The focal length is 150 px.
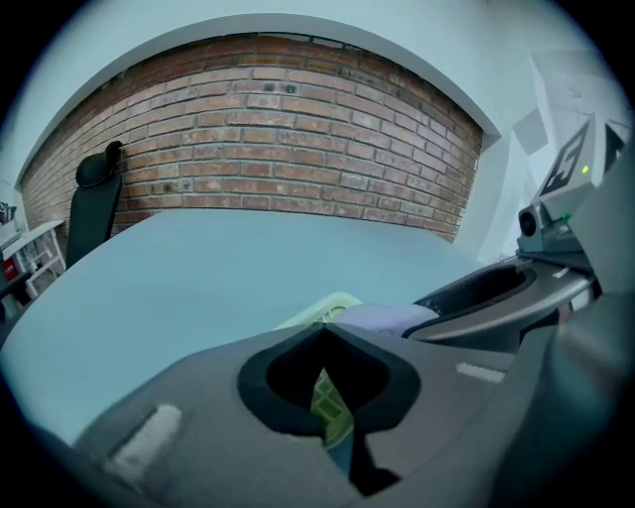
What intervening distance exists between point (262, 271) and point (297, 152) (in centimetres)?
43.8

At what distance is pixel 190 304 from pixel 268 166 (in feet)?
1.57

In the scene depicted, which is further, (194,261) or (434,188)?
(434,188)

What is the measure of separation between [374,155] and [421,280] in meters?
0.49

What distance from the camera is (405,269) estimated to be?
29.4cm

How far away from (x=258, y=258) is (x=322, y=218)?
33.0 centimetres

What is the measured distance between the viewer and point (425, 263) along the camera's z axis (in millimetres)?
337

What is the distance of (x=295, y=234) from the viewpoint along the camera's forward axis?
0.37 meters

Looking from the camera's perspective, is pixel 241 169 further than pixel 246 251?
Yes

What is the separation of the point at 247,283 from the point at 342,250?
0.686 feet

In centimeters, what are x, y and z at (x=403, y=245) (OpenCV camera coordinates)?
(24.9, -1.7, 42.0)

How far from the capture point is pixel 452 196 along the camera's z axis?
638 millimetres

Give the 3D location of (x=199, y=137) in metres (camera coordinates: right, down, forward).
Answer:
(-0.417, -0.393, 0.354)

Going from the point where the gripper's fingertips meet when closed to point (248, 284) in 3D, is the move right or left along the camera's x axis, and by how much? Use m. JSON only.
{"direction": "left", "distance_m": 0.107}

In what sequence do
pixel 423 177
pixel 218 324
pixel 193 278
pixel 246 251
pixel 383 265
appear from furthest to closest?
1. pixel 423 177
2. pixel 383 265
3. pixel 246 251
4. pixel 193 278
5. pixel 218 324

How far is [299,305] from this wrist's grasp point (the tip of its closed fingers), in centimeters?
7.5

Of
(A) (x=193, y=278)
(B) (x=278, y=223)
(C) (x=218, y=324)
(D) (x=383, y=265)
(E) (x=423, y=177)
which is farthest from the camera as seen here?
(E) (x=423, y=177)

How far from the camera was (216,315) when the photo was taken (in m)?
0.14

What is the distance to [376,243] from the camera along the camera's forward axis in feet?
1.31

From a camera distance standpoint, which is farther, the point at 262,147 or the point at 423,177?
the point at 423,177

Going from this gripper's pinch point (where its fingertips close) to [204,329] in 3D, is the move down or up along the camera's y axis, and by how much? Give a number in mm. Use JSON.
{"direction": "down", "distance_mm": 26}

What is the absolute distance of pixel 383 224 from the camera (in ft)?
1.96

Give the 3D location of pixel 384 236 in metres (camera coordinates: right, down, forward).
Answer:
(0.207, -0.048, 0.465)

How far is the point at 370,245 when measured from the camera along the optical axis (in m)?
0.38

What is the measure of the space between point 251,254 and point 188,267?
11.0 cm

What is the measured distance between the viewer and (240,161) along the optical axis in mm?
429

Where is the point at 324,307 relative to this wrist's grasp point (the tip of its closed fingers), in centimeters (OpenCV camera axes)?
(-0.4, 0.0, 2.7)
